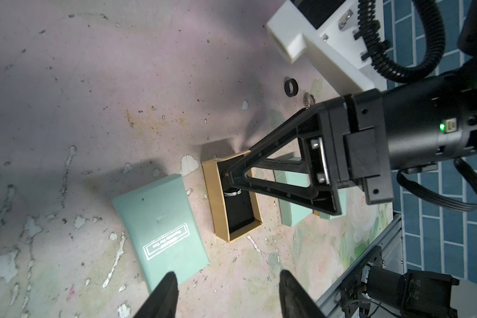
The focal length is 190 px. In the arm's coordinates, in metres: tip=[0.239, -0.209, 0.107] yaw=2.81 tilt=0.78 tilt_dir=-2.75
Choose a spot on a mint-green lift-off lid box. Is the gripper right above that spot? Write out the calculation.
Mint-green lift-off lid box: pixel (153, 208)
Where the gripper would land: (177, 236)
Gap right in the picture: about -0.018 m
Gap up in the picture: about 0.022 m
Picture right, in the arm's axes = (cos(yaw), sin(yaw)) = (cos(2.81), sin(2.81)) = (-0.946, 0.326)
Picture up, in the arm's axes = (-sin(yaw), cos(yaw)) = (-0.326, -0.946)
Move = gap right * picture right + gap up * picture up = -0.018 * (-0.946, 0.326) + 0.022 * (-0.326, -0.946) = (0.010, -0.027) m
Goal = tip + move = (0.239, -0.209) + (0.010, -0.027) = (0.249, -0.236) m
Length of the move = sqrt(0.010^2 + (-0.027)^2) = 0.029 m
Lined up (within 0.02 m)? 0.029 >= 0.02, so no
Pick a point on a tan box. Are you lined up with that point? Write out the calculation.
Tan box: pixel (210, 167)
Where the gripper would land: (177, 236)
Gap right in the picture: about 0.038 m
Gap up in the picture: about 0.050 m
Picture right, in the arm's axes = (cos(yaw), sin(yaw)) = (cos(2.81), sin(2.81)) = (-0.946, 0.326)
Picture up, in the arm's axes = (-sin(yaw), cos(yaw)) = (-0.326, -0.946)
Move = gap right * picture right + gap up * picture up = 0.038 * (-0.946, 0.326) + 0.050 * (-0.326, -0.946) = (-0.052, -0.035) m
Goal = tip + move = (0.239, -0.209) + (-0.052, -0.035) = (0.187, -0.244) m
Length of the move = sqrt((-0.052)^2 + (-0.035)^2) = 0.063 m
Lined up (within 0.02 m)? 0.063 >= 0.02, so no
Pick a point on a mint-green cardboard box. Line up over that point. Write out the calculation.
Mint-green cardboard box: pixel (294, 213)
Where the gripper would land: (177, 236)
Gap right in the picture: about 0.169 m
Gap up in the picture: about -0.008 m, after correcting for the viewing angle (in raw pixels, the point is above the landing spot)
Picture right, in the arm's axes = (cos(yaw), sin(yaw)) = (cos(2.81), sin(2.81)) = (-0.946, 0.326)
Picture up, in the arm's axes = (-sin(yaw), cos(yaw)) = (-0.326, -0.946)
Move = gap right * picture right + gap up * picture up = 0.169 * (-0.946, 0.326) + (-0.008) * (-0.326, -0.946) = (-0.157, 0.063) m
Goal = tip + move = (0.239, -0.209) + (-0.157, 0.063) = (0.082, -0.146) m
Length of the move = sqrt((-0.157)^2 + 0.063^2) = 0.169 m
Lined up before the move (within 0.02 m)? 0.169 >= 0.02, so no
